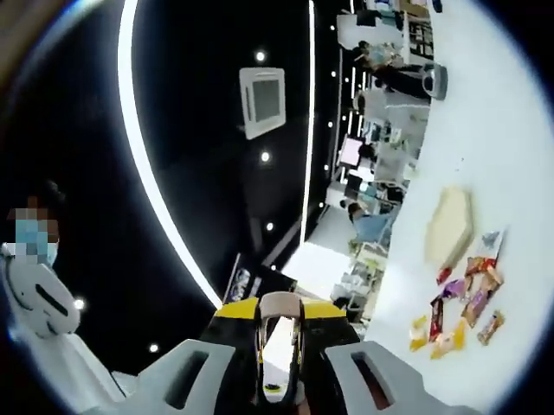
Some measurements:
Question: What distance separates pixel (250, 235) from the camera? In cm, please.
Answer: Its depth is about 343 centimeters.

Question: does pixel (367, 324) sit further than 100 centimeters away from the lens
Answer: yes

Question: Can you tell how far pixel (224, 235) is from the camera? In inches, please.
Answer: Close to 110 inches.

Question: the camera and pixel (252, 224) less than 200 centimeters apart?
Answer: no

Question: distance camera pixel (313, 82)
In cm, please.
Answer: Approximately 307 centimeters.

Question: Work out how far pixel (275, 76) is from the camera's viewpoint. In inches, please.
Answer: Somewhere near 82 inches.

